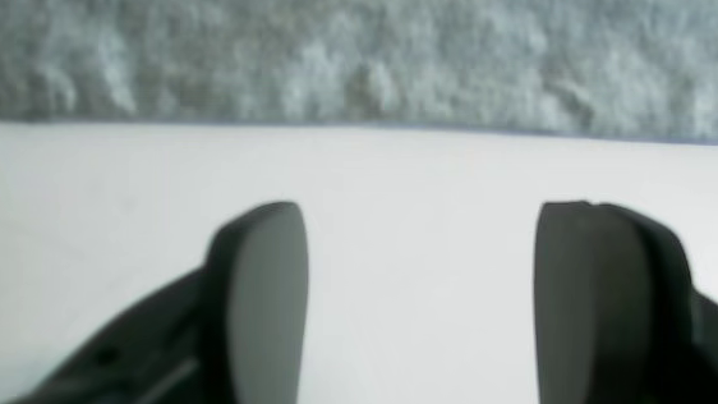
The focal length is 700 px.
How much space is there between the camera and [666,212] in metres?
0.132

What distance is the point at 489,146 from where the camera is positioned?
136 mm

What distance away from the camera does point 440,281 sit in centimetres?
12.8

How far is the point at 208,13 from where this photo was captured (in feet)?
0.469

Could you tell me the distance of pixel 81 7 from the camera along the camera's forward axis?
14.2cm

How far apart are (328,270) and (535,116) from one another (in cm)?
5.0

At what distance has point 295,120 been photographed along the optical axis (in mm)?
136

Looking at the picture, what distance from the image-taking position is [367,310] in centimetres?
12.7

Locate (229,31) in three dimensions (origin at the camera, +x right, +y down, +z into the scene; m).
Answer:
(-0.024, -0.032, 0.141)

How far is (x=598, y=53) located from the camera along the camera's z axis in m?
0.141

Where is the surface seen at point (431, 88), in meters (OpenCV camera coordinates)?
(0.015, -0.022, 0.138)

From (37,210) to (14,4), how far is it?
39 millimetres

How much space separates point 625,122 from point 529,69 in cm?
2.2

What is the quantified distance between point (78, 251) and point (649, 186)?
0.355ft

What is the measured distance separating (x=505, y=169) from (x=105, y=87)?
0.248 feet

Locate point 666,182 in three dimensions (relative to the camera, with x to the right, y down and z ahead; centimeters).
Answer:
(6.2, -0.4, 13.4)

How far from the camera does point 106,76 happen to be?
0.137 meters

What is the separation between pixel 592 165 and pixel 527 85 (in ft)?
0.067
